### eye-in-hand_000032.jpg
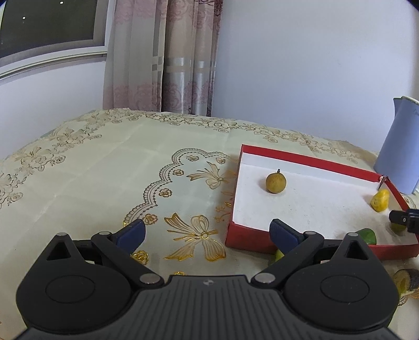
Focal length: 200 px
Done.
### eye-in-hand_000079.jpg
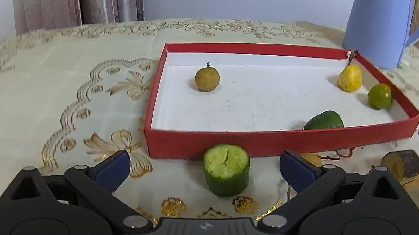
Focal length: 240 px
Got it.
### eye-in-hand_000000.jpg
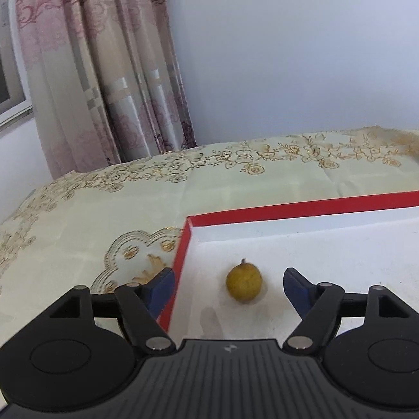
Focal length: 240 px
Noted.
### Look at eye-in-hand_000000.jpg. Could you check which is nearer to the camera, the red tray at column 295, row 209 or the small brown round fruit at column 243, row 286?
The small brown round fruit.

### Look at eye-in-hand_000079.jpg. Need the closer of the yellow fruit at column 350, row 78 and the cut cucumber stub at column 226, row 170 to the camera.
The cut cucumber stub.

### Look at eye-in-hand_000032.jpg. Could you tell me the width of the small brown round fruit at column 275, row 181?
About 0.031m.

